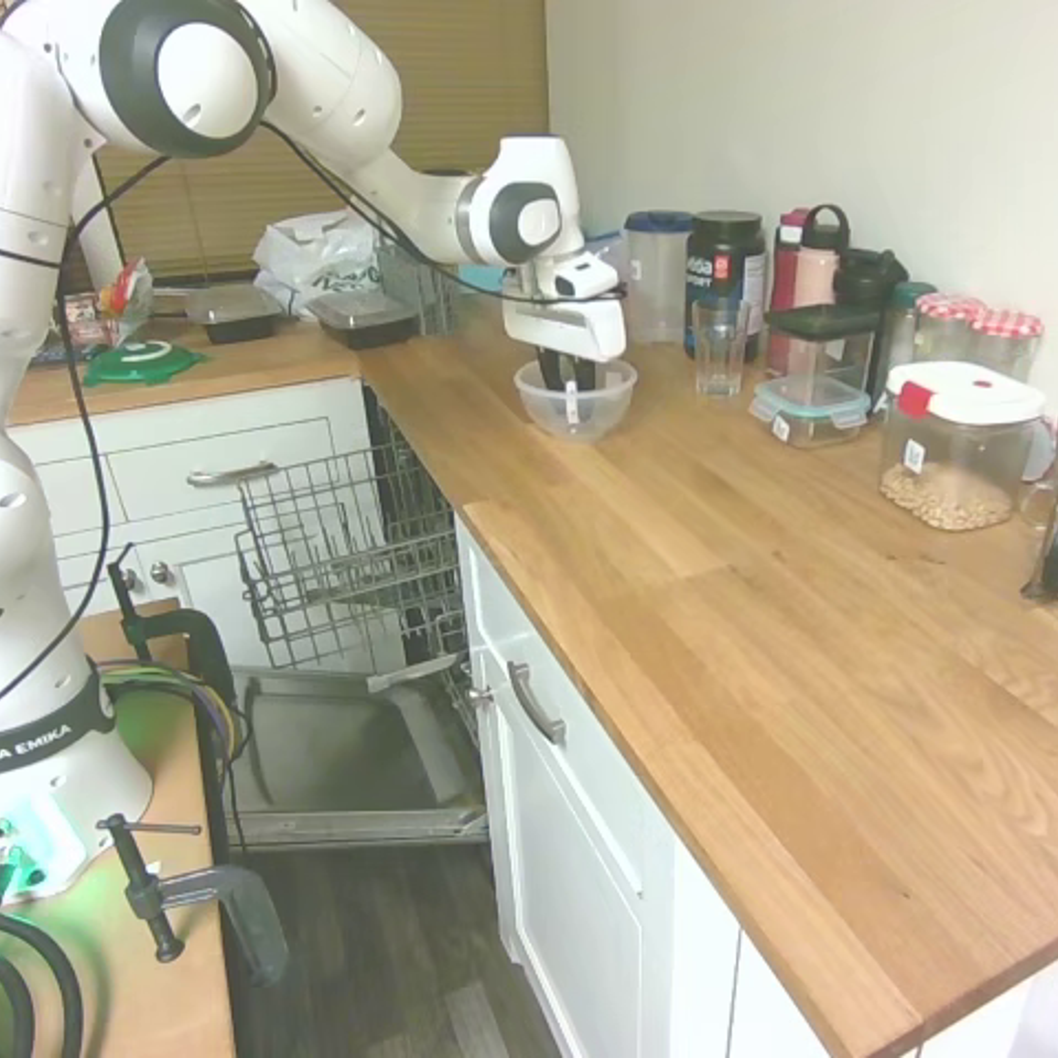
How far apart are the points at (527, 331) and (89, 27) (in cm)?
60.7
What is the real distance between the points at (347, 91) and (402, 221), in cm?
24.3
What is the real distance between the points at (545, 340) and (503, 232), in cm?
20.6
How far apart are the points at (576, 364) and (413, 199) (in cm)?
27.1
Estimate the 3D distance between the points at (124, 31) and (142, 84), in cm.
3.1
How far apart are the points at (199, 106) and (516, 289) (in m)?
0.549
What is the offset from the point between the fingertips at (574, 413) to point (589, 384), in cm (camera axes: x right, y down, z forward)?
2.3, -3.0, -5.2
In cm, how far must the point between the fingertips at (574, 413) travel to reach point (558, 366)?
6.4
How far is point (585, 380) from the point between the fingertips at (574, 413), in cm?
7.3
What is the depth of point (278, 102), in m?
0.686
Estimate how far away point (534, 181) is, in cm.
93.3
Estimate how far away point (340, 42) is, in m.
0.685
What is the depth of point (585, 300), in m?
1.004
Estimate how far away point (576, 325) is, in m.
1.041
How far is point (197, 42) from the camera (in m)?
0.553
